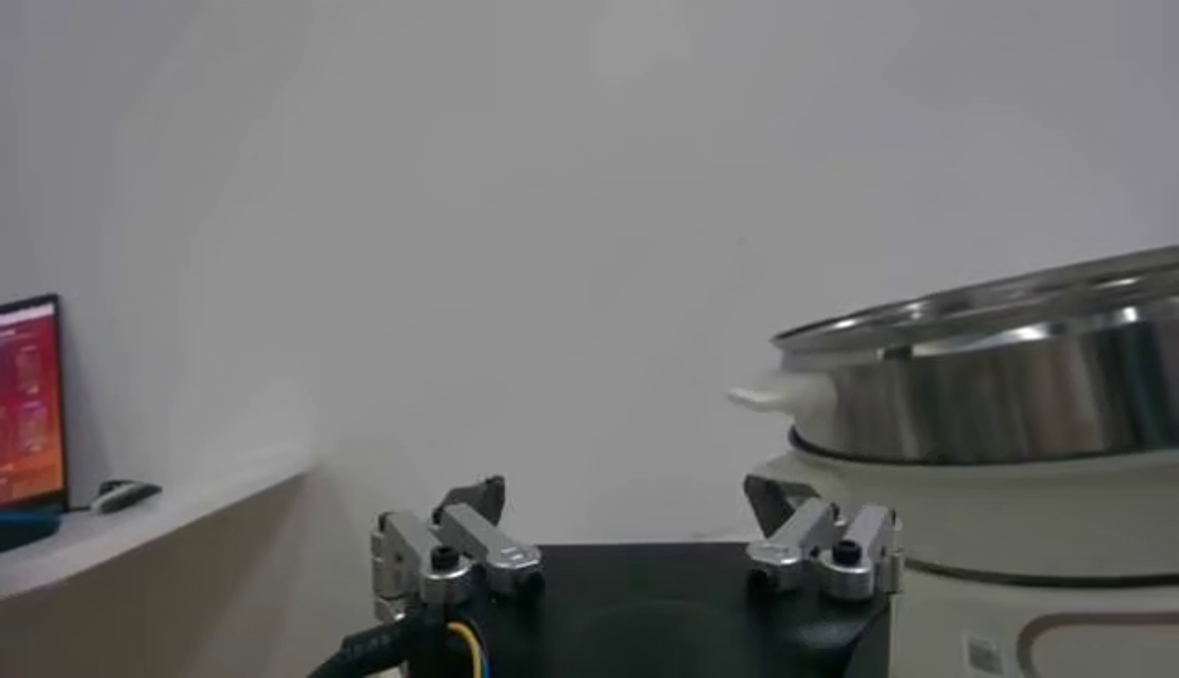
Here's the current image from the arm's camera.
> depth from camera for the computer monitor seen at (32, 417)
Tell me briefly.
About 0.662 m from the camera.
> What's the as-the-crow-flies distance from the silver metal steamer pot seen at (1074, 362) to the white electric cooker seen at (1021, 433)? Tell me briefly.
Close to 0.038 m.
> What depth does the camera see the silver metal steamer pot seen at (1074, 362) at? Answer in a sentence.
I'd say 0.259 m.
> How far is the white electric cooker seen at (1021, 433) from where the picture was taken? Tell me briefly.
Estimated at 0.271 m.
